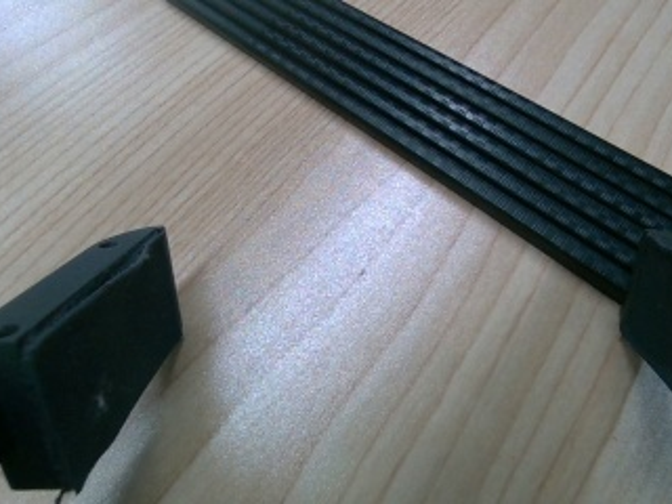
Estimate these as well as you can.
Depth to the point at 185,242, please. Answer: 104 mm
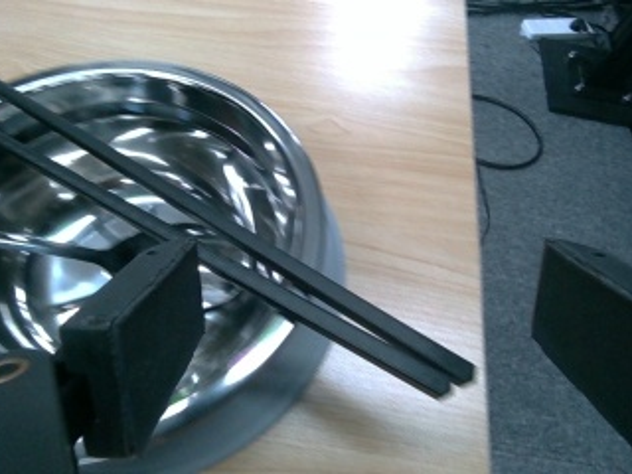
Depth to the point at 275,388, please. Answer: 157 mm
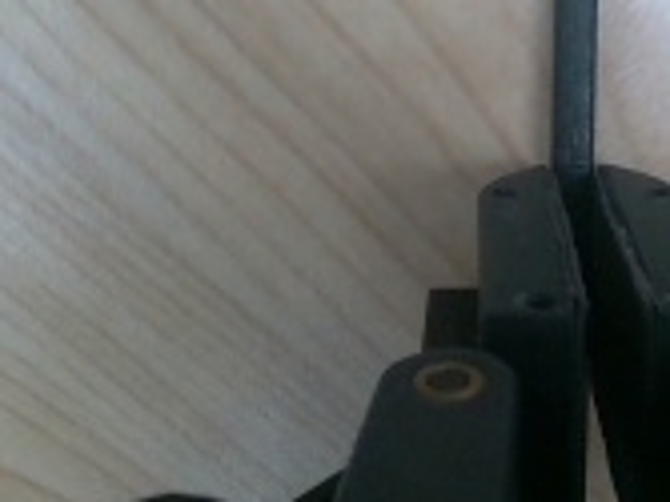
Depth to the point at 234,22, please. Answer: 110 mm
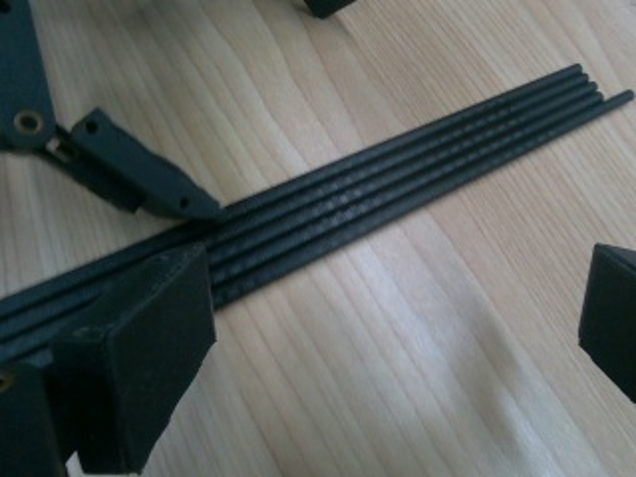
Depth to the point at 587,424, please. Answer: 112 mm
